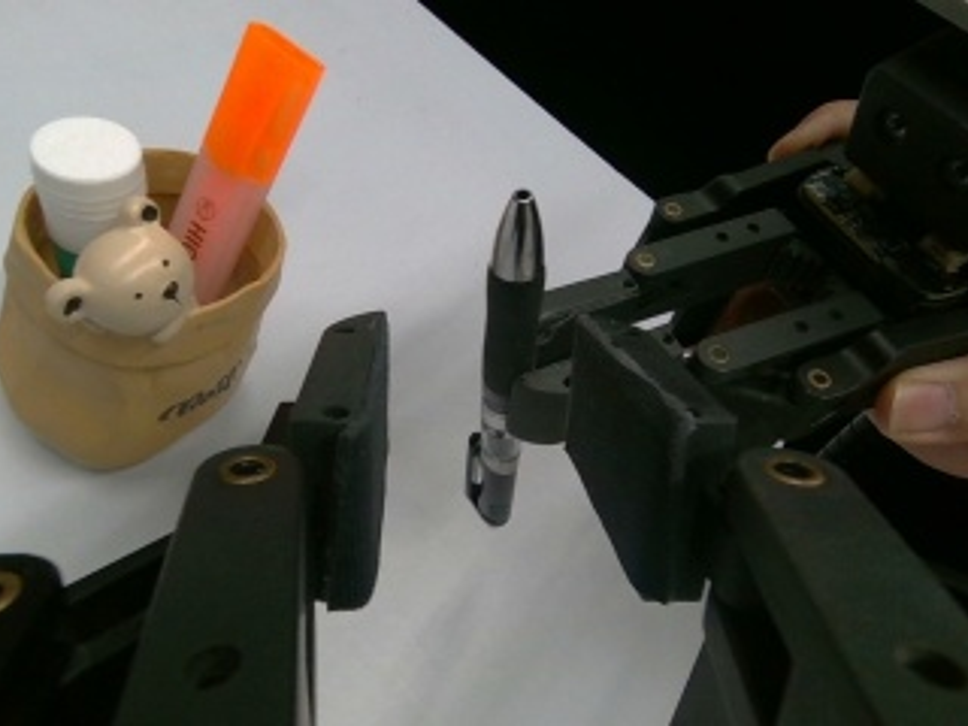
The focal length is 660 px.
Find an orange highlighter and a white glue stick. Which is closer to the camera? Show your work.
Orange highlighter: at (249, 137), depth ≈ 19.4 cm
White glue stick: at (86, 167), depth ≈ 15.8 cm
Comparison: 15.8 < 19.4
Closer: white glue stick
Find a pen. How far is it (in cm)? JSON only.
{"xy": [512, 325], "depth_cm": 14.2}
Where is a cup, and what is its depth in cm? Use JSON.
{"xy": [98, 376], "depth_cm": 18.5}
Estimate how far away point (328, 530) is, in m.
0.081
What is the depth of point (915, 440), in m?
0.156
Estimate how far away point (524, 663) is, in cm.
24.6
